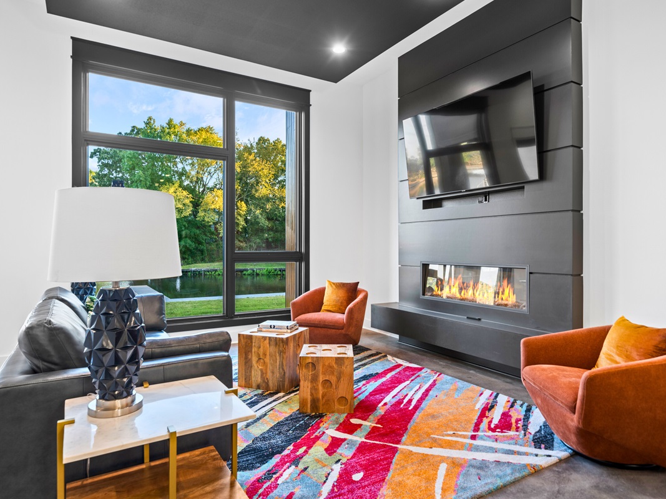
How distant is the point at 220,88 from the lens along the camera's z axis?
4.87m

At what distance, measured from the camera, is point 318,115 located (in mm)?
5531

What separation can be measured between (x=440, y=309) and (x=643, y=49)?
2.61m

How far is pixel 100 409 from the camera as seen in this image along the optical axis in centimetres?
149

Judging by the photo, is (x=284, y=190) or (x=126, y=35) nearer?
(x=126, y=35)

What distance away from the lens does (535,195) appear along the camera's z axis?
3251mm

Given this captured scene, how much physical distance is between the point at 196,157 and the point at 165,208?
350cm

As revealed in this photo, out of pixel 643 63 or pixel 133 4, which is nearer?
pixel 643 63

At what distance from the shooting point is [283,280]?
541 centimetres

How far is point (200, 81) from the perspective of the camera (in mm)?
4739

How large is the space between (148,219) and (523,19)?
340cm

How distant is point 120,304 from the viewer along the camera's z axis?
1556 millimetres

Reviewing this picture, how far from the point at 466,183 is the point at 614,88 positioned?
4.25 feet

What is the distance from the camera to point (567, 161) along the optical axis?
303cm

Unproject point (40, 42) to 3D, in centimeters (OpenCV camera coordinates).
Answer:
(-275, -196, 393)

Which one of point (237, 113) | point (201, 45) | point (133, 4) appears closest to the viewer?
point (133, 4)

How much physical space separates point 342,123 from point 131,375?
4.76m

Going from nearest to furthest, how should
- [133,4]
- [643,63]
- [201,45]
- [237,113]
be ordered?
[643,63] → [133,4] → [201,45] → [237,113]

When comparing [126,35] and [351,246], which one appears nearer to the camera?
[126,35]

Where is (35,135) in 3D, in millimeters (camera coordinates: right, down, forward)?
(-2792, -1078, 3922)

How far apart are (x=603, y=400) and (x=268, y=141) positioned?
451 cm

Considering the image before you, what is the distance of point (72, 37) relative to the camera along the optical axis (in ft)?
13.4

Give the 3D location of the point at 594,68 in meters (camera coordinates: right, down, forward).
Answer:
(1.96, -1.36, 3.05)
